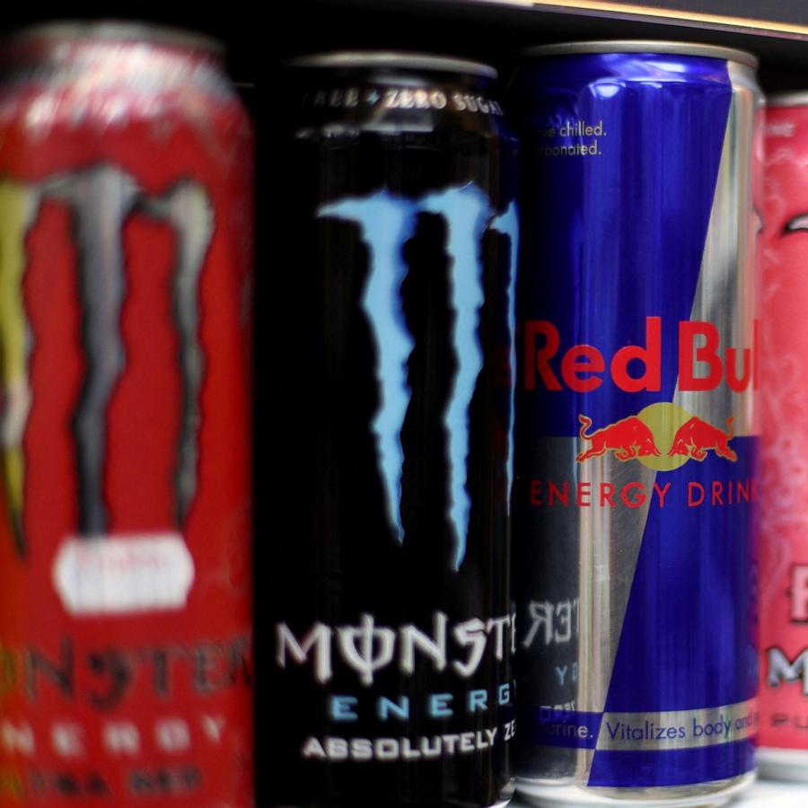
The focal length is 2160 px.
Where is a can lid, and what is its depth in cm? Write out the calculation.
Location: (643, 48)
Edge pixels: (522, 50), (758, 59)
Size in pixels = √((758 − 522)² + (59 − 50)²) = 236 px
True size ≈ 5.2 cm
Depth = focal length × true size ÷ size in pixels = 2160 × 5.2 ÷ 236 = 47.6 cm
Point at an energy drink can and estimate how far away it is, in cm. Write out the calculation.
Location: (388, 437)
Edge pixels: (382, 52), (382, 800)
Size in pixels = 800 − 52 = 748 px
True size ≈ 15.3 cm
Depth = focal length × true size ÷ size in pixels = 2160 × 15.3 ÷ 748 = 44.2 cm
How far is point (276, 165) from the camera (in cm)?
44.3
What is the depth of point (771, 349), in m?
0.51
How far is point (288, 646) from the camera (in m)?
0.44
